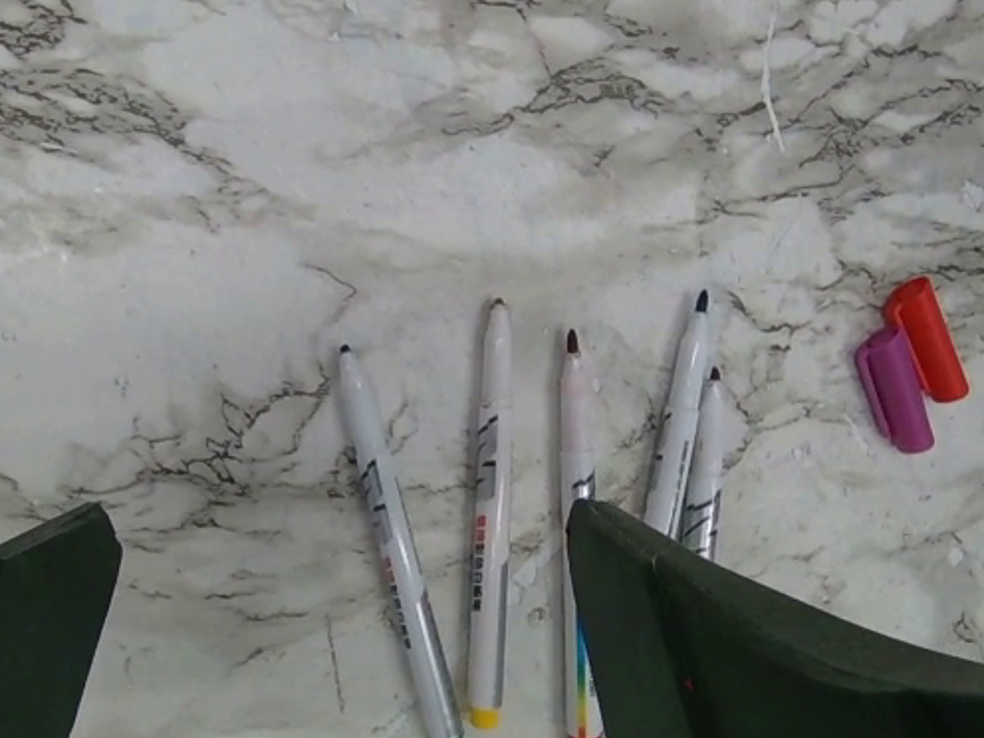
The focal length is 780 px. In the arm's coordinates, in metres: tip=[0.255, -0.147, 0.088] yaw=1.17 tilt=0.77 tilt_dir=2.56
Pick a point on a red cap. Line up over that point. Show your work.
Red cap: at (911, 310)
Where the gripper would land: (305, 455)
Error right in the image ≈ 0.190 m
Error up in the image ≈ 0.040 m
Image right, in the arm's axes = (cos(yaw), sin(yaw)) = (cos(1.17), sin(1.17)) = (0.390, 0.921)
Image up, in the arm's axes = (-sin(yaw), cos(yaw)) = (-0.921, 0.390)
Move = error right · image right + error up · image up = 0.190 · (0.390, 0.921) + 0.040 · (-0.921, 0.390) = (0.037, 0.191) m
Target = tip + move = (0.255, -0.147) + (0.037, 0.191) = (0.292, 0.044) m
Length of the move = √(0.037² + 0.191²) = 0.195 m
Lined up to begin with (within 0.02 m)? 0.195 ≥ 0.02, so no
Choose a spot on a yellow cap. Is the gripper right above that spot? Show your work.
Yellow cap: at (483, 717)
Where the gripper would land: (305, 455)
Error right in the image ≈ 0.052 m
Error up in the image ≈ -0.082 m
Image right, in the arm's axes = (cos(yaw), sin(yaw)) = (cos(1.17), sin(1.17)) = (0.390, 0.921)
Image up, in the arm's axes = (-sin(yaw), cos(yaw)) = (-0.921, 0.390)
Move = error right · image right + error up · image up = 0.052 · (0.390, 0.921) + (-0.082) · (-0.921, 0.390) = (0.096, 0.016) m
Target = tip + move = (0.255, -0.147) + (0.096, 0.016) = (0.351, -0.131) m
Length of the move = √(0.096² + 0.016²) = 0.097 m
Lined up (within 0.02 m)? 0.097 ≥ 0.02, so no
